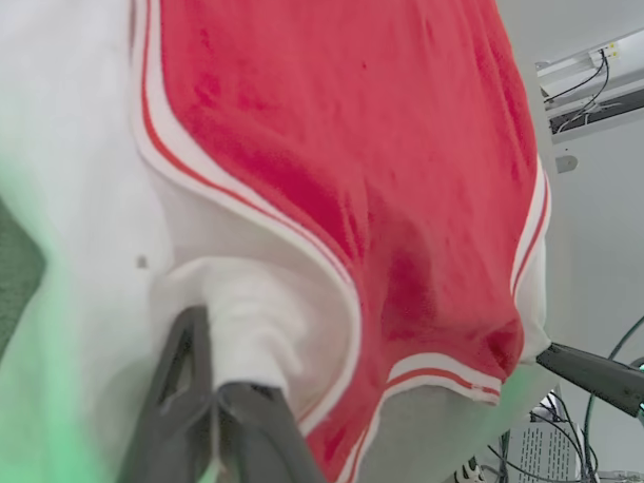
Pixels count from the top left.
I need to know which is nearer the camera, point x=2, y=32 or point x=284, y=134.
point x=2, y=32
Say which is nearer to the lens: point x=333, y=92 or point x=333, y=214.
point x=333, y=214
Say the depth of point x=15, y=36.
87 mm
